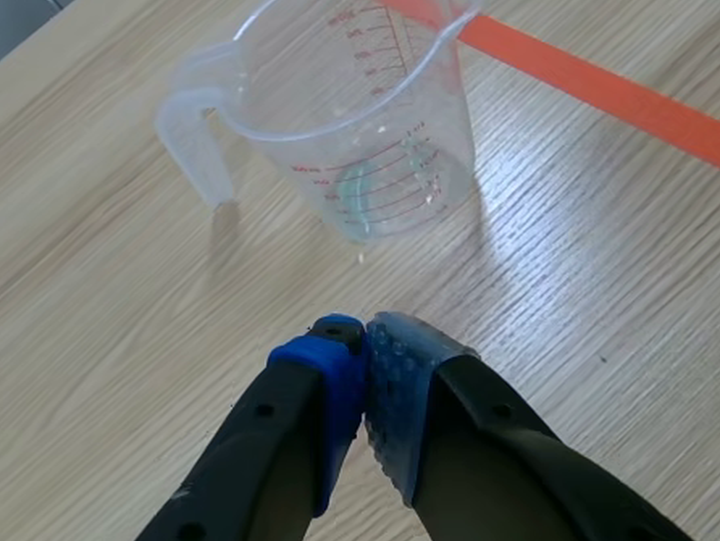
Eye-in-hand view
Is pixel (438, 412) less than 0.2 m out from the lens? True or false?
true
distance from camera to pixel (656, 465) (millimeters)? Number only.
210
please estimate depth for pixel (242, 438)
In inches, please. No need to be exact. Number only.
3
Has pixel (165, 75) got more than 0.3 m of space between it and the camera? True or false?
true
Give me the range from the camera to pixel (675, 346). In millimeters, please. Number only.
229
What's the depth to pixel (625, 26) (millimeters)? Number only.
315
